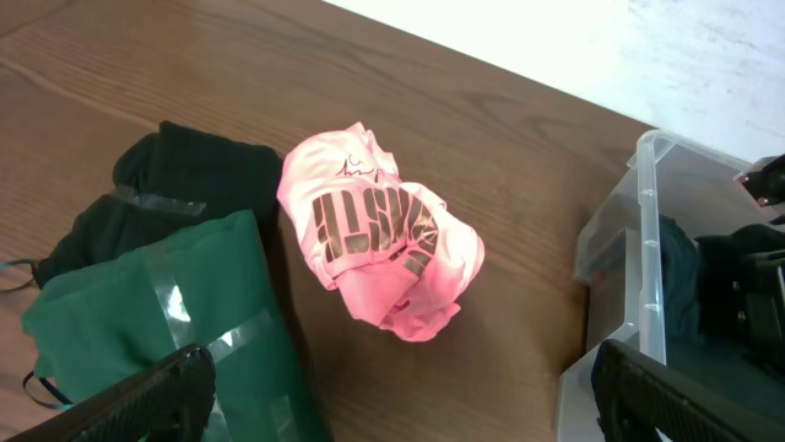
Operator: How wide is the pink garment, so I know how far to open the claw? Use a full sentence.
Robot: The physical width of the pink garment comes out to 12.1 centimeters.
Operator: Give me the depth of the pink garment. Use a full sentence.
Robot: The range from the camera to the pink garment is 32.1 centimeters.
Operator: How long does the pink garment measure from end to end? Tell me briefly.
Robot: The length of the pink garment is about 20.9 centimeters.
Operator: What distance separates the dark cloth at (184, 165) from the camera? Use a full sentence.
Robot: The dark cloth at (184, 165) appears at a camera distance of 33.2 centimeters.
Operator: How far is it from the pink garment at (390, 251) over to the dark cloth at (184, 165)? Use a full sentence.
Robot: The direct distance between the pink garment at (390, 251) and the dark cloth at (184, 165) works out to 18.7 centimeters.
